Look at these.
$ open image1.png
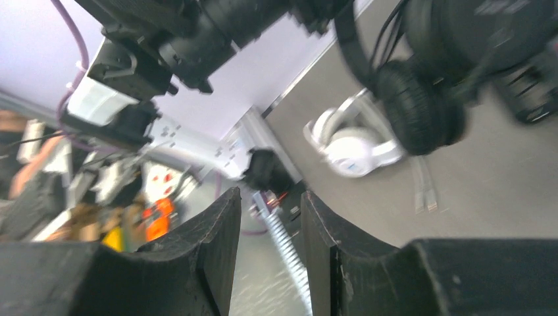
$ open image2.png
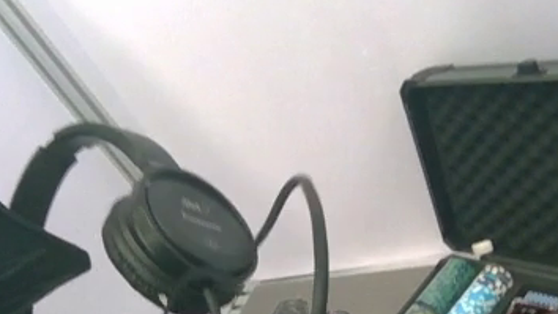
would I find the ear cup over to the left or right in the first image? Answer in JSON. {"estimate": "right"}
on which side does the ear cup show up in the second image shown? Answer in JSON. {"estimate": "left"}
